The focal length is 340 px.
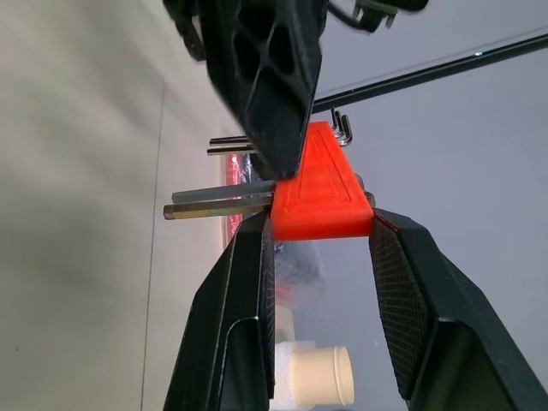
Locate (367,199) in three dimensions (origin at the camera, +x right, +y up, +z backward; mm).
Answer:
(30, 2, -105)

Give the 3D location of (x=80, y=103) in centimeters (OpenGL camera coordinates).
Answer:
(-14.3, 7.7, -25.2)

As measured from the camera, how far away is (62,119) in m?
0.231

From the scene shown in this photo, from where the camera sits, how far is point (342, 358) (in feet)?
1.196

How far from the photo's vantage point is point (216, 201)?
109 mm

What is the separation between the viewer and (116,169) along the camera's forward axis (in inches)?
10.76

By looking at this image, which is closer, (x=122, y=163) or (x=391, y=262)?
(x=391, y=262)

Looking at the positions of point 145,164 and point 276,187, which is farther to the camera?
point 145,164

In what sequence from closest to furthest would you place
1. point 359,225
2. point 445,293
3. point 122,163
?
point 445,293
point 359,225
point 122,163

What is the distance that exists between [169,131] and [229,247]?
331 mm

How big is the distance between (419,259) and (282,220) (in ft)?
0.121

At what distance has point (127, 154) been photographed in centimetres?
29.2

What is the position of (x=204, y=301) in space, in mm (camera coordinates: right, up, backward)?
(-13, -19, -65)

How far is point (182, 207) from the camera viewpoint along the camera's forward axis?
4.41 inches

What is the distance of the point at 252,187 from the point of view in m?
0.107

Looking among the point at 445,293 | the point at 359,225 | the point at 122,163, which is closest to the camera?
the point at 445,293

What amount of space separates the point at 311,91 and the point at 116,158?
228mm

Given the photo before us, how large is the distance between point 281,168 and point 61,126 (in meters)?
0.195

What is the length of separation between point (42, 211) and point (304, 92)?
180 millimetres

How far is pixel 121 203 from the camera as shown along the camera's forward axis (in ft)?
0.879

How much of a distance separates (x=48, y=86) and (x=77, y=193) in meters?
0.075

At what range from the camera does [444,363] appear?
0.197 ft

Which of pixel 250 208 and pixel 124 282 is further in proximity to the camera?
pixel 124 282
